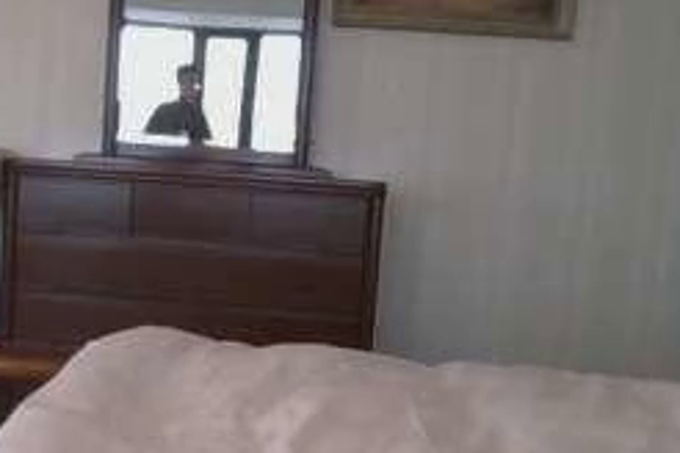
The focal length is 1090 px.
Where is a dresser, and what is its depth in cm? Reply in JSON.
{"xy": [255, 255], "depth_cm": 330.0}
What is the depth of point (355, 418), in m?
1.303
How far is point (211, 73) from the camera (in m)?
3.671
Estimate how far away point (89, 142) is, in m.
3.752
